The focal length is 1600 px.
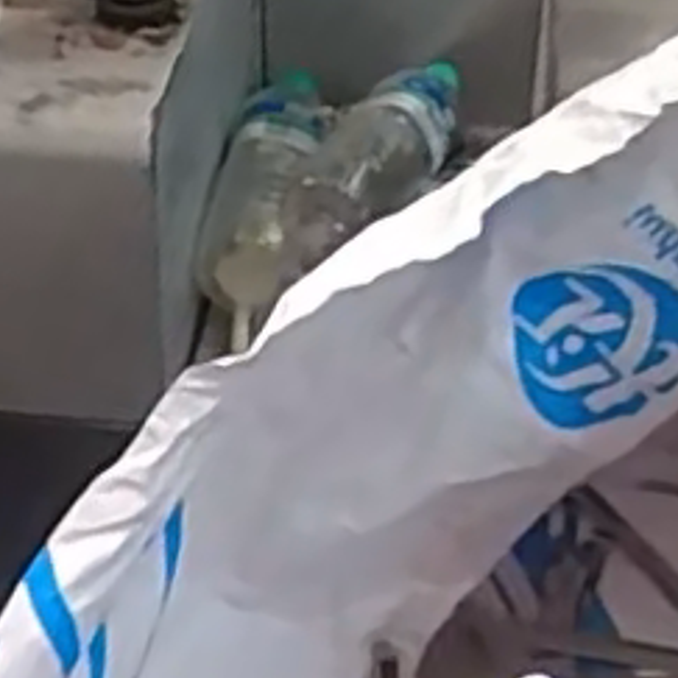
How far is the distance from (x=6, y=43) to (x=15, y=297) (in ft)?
0.441

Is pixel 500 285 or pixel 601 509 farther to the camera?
pixel 601 509

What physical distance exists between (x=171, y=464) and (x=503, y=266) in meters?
0.112

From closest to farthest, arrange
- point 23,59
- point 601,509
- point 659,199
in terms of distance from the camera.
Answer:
point 659,199 → point 601,509 → point 23,59

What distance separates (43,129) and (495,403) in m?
0.359

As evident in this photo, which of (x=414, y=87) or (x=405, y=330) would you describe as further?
(x=414, y=87)

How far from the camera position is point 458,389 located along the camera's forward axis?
1.575 feet

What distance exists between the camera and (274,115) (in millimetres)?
983

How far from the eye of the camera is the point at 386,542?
19.85 inches

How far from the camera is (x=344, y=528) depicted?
49.9cm

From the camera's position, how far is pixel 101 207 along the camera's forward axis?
77.6 centimetres

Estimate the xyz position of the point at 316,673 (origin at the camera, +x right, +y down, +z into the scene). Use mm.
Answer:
(-7, 105, 508)

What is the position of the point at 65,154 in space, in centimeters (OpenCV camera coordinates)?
(-13.2, -8.9, 76.5)

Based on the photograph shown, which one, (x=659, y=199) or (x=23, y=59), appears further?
(x=23, y=59)

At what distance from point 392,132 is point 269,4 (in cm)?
23.2

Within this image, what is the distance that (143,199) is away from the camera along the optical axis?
0.774 metres

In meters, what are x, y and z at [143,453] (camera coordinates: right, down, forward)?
(-0.054, 0.031, 0.438)

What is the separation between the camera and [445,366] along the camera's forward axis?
481mm

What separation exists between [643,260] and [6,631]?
208 millimetres

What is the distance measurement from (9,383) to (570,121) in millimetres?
480

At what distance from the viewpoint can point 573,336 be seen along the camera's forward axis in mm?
490

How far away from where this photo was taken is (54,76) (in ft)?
2.565

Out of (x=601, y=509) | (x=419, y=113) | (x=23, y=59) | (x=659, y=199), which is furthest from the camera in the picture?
(x=419, y=113)
